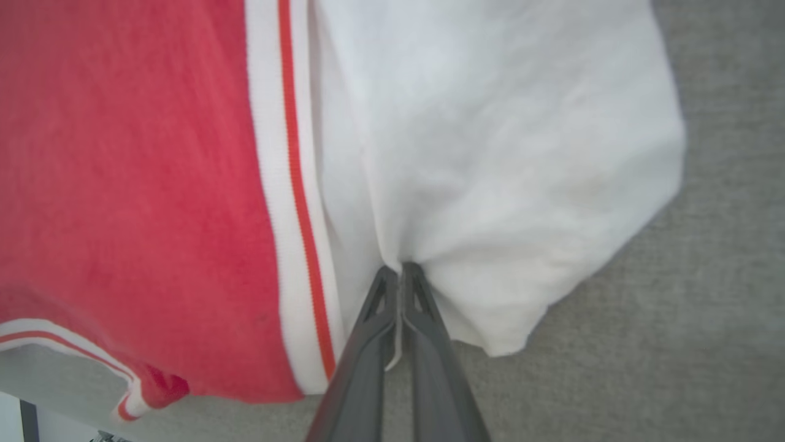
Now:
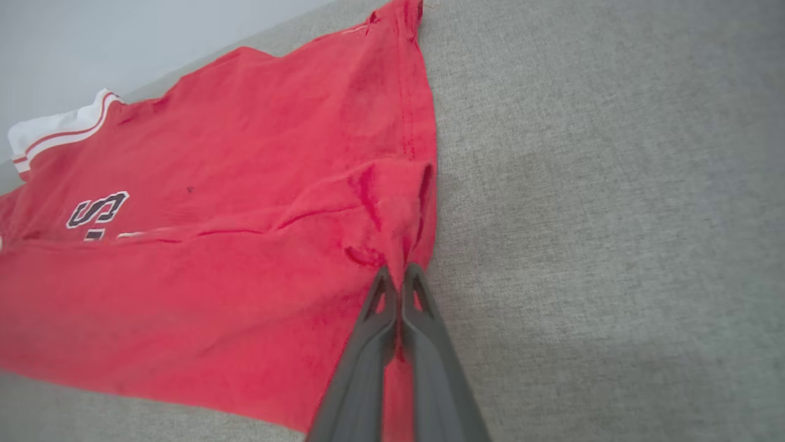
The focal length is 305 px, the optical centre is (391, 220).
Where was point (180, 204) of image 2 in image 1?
out of view
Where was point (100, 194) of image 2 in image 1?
out of view
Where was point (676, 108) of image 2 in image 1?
out of view
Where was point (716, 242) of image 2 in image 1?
out of view
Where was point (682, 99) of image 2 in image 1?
out of view
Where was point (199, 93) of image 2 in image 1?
out of view
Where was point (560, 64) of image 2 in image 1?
out of view
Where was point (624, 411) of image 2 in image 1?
out of view
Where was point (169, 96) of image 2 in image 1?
out of view
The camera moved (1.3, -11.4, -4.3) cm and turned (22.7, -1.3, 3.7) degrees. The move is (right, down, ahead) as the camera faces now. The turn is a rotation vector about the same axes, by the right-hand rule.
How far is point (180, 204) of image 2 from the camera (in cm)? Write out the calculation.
Same point in image 1: out of view, so can't triangulate
Depth by eye ≈ 18.6 cm
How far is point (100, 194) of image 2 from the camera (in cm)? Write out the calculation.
Same point in image 1: out of view, so can't triangulate
Depth by eye ≈ 22.1 cm
